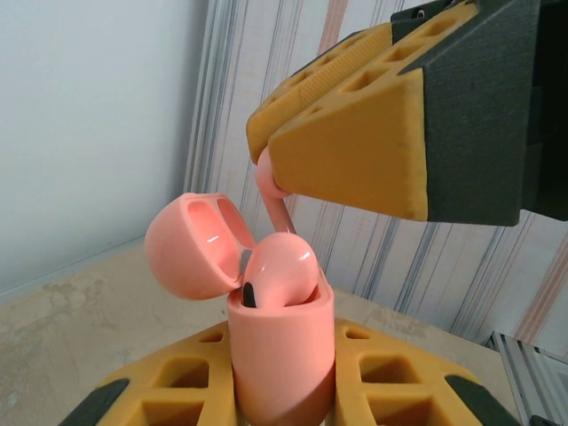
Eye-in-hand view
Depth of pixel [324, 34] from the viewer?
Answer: ~682 mm
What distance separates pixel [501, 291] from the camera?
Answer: ~659 mm
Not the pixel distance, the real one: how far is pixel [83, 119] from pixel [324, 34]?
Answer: ~480 mm
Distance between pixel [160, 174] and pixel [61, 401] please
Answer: ~560 mm
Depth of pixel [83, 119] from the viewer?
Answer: ~605 mm
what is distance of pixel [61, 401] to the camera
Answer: ~366 mm
